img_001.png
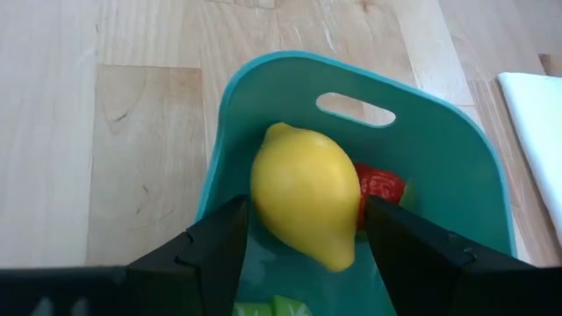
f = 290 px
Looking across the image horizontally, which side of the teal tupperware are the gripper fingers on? Left.
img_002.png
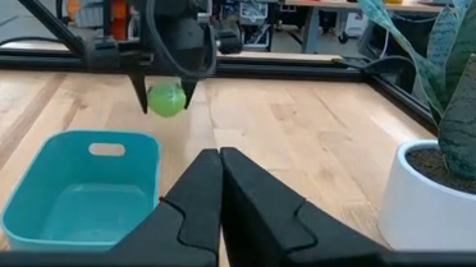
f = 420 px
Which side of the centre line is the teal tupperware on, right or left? Left.
